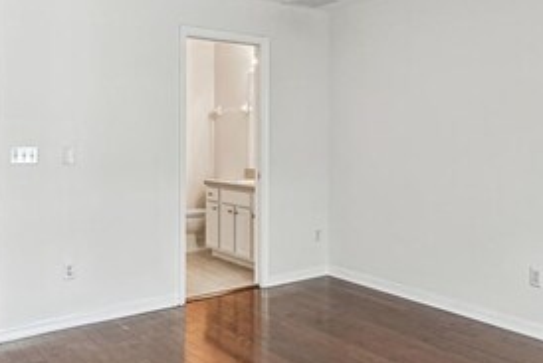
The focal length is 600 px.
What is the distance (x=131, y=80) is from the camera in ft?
14.9

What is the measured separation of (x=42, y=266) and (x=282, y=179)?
7.03 ft

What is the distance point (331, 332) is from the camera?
13.7 ft

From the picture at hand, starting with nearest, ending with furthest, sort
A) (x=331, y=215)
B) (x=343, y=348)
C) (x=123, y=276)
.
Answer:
1. (x=343, y=348)
2. (x=123, y=276)
3. (x=331, y=215)

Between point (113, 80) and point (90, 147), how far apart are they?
53 centimetres

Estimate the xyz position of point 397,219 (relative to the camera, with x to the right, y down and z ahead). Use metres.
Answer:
(1.07, 0.30, 5.06)

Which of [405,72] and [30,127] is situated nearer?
[30,127]

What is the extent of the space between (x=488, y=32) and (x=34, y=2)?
10.5ft

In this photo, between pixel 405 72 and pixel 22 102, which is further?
pixel 405 72

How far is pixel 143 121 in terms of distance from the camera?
15.1 feet

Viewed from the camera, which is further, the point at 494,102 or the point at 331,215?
the point at 331,215

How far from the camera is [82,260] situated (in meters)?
4.40

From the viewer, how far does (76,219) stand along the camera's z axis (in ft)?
14.3

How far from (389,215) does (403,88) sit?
1.09 m

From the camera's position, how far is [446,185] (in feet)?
15.1

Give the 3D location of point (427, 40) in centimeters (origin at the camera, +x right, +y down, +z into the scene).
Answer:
(126, -114, 469)

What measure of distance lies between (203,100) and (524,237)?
4328mm

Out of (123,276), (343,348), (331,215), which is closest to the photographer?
(343,348)

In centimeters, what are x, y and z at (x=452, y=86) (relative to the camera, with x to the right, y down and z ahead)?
(140, -74, 452)

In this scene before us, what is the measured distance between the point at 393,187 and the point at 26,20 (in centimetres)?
311

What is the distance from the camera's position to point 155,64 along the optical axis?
15.2 feet

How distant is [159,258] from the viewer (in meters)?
4.76

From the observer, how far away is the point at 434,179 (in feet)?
15.4
